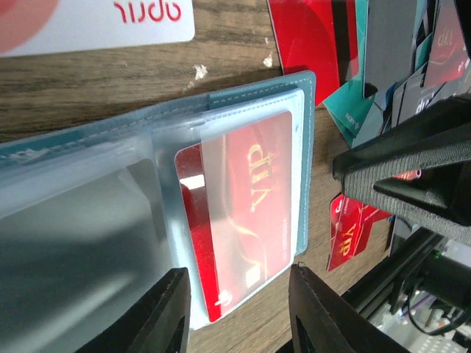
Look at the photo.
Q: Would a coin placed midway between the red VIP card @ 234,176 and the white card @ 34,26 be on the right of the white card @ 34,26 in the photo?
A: Yes
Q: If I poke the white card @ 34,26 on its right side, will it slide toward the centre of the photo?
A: No
